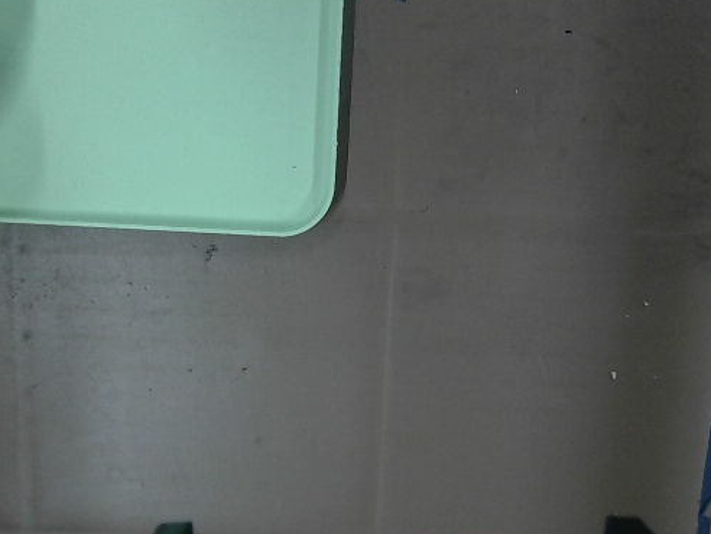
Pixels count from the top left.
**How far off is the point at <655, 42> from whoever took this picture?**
~42.6 cm

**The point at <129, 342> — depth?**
~44.5 cm

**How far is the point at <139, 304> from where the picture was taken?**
~44.2 cm

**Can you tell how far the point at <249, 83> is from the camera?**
~42.4 cm

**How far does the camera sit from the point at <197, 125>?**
~42.7 cm

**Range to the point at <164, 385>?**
~45.0 cm

